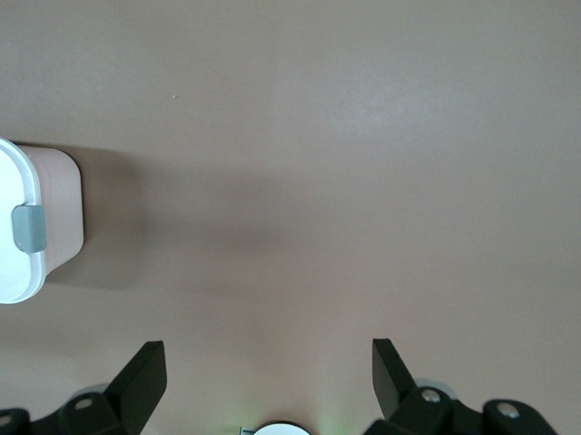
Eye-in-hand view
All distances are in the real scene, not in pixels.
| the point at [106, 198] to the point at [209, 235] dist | 18.9 centimeters |
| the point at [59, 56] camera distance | 55.6 centimeters |
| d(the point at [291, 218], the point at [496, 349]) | 43.6 centimeters |
